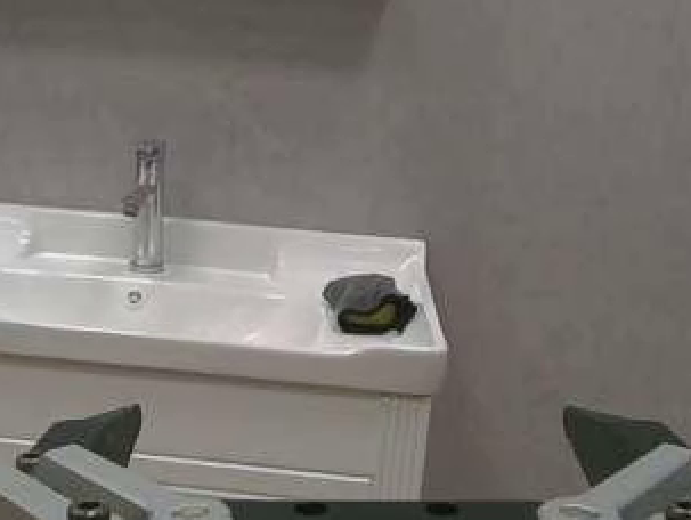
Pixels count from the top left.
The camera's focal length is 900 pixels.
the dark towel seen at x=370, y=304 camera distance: 1.05 metres
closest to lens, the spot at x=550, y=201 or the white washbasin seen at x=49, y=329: the white washbasin seen at x=49, y=329
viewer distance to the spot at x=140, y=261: 1.26 metres
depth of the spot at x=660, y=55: 1.25 metres
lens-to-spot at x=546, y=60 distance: 1.26 metres
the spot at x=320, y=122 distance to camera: 1.29 metres
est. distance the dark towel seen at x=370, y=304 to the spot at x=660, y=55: 0.57 metres
